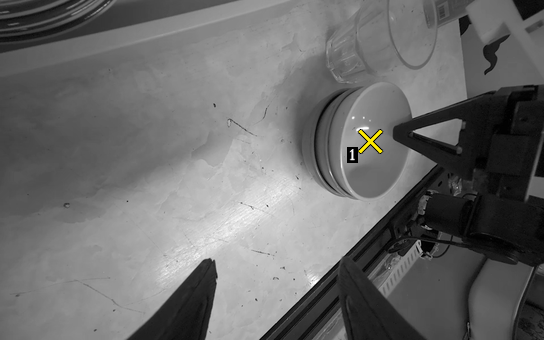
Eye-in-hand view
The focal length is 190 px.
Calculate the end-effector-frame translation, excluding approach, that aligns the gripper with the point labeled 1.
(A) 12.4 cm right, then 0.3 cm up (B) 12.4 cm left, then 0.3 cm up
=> (A) 12.4 cm right, then 0.3 cm up
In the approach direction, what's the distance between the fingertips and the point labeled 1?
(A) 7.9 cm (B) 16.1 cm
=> (B) 16.1 cm
